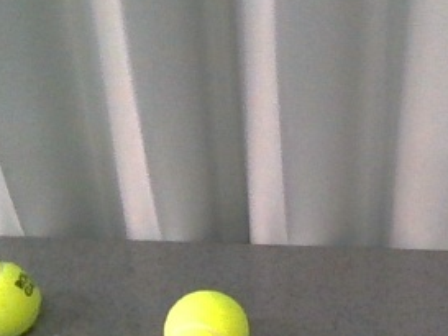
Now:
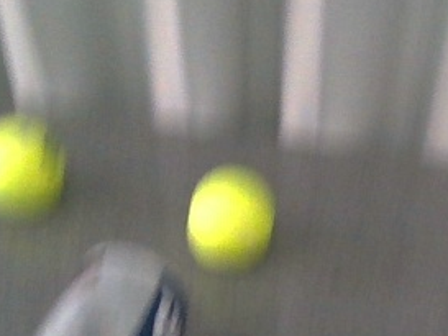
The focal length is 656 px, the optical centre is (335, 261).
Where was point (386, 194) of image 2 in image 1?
[358, 290]
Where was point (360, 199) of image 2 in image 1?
[333, 297]
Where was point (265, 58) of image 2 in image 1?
[229, 173]
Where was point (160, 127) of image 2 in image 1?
[133, 247]
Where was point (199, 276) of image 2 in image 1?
out of view
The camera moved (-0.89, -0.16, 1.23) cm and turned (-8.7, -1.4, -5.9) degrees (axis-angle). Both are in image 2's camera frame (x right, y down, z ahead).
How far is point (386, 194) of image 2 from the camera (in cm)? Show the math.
Match in image 1: (358, 290)
Lens distortion: small
Without the rotation = (358, 290) rotated by (8.7, 1.4, 5.9) degrees = (376, 193)
Disparity in x = 376 - 386 = -10 px
Pixels from centre = 376 - 335 = 41 px
Depth = (focal length * move right - pixels from centre * move ahead) / disparity = (656 * (-0.89) - 41 * 1.23) / (-10) = (-583.84 - 50.43) / (-10) = -634.27 / (-10) = 63.4 cm
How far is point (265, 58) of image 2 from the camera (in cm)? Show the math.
Match in image 1: (229, 173)
Lens distortion: small
Without the rotation = (229, 173) rotated by (8.7, 1.4, 5.9) degrees = (257, 59)
Disparity in x = 257 - 265 = -8 px, too small to triangulate
Depth: about 68.5 cm
